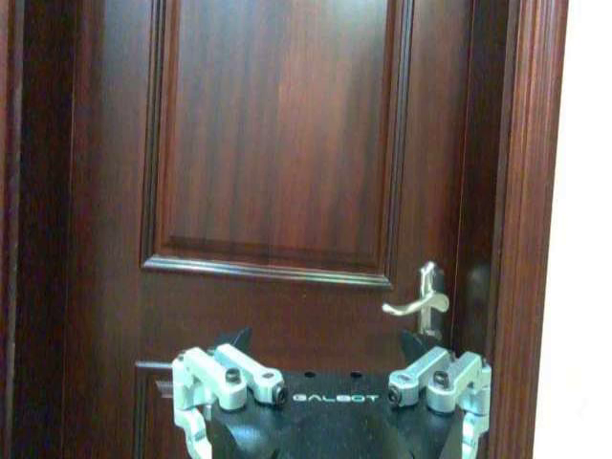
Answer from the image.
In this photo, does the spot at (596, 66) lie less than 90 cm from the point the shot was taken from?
yes

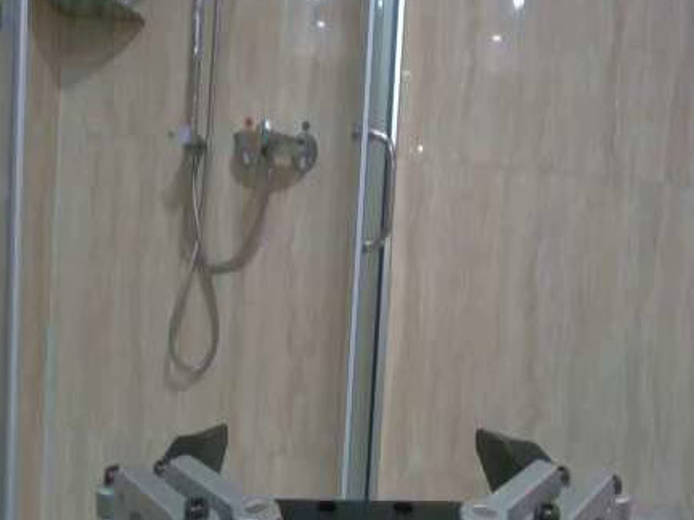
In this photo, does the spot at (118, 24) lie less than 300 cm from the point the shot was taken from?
yes

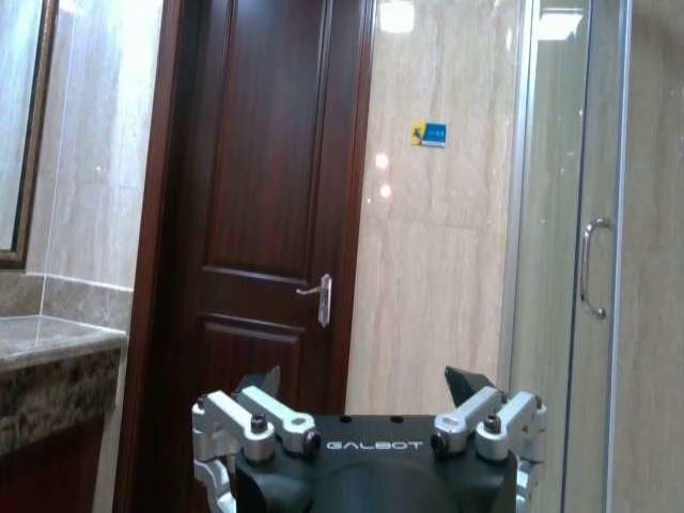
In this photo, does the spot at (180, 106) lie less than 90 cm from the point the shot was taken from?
no

